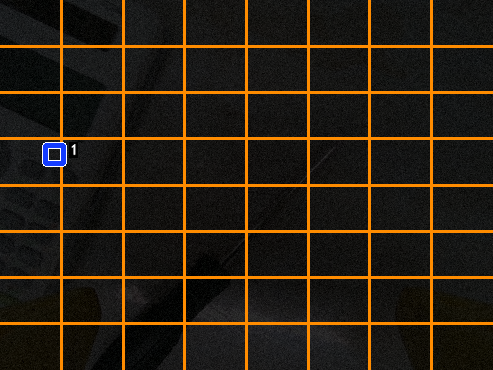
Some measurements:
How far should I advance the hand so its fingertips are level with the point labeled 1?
1.4 inches
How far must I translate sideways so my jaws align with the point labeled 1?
2.8 inches to the left
